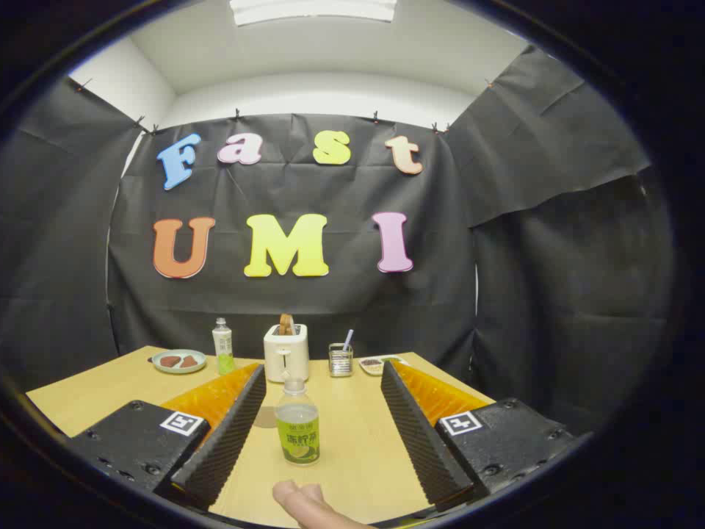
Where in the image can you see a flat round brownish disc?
(266, 416)

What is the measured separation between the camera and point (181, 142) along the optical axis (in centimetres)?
86.2

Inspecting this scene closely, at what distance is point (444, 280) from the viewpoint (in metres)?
1.02

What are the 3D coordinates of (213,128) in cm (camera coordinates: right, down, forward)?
(-74.1, -88.4, 92.9)

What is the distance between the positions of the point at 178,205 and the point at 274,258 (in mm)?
564

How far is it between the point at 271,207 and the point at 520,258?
107.9 cm

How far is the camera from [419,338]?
38.33 inches

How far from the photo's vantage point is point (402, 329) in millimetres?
975

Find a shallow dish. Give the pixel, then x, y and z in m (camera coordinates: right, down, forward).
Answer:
(374, 364), at (0.083, 0.381, 0.729)

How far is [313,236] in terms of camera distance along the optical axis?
37.91 inches

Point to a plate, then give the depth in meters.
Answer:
(180,361), 0.556 meters

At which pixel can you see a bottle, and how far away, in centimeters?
(297,423), 21.2 centimeters

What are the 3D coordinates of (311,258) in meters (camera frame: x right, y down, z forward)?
(-0.166, -0.029, 0.945)

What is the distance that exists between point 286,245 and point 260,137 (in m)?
0.69

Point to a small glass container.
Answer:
[341,359]

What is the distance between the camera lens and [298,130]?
1.04m

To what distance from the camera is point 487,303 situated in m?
0.95

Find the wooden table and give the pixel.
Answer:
[85, 392]

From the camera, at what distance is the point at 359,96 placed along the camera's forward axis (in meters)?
1.17

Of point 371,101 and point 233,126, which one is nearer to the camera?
point 233,126

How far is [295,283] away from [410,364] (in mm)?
558
